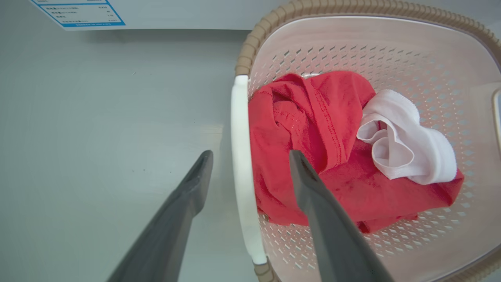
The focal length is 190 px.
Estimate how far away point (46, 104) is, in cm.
21.9
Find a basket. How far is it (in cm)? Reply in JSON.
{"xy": [420, 49], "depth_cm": 19.0}
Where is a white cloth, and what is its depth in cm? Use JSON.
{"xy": [413, 152], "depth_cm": 19.4}
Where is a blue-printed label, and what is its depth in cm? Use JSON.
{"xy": [98, 14], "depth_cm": 20.0}
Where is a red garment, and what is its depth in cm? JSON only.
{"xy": [305, 111], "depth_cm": 18.9}
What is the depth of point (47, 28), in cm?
22.3
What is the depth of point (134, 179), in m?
0.231
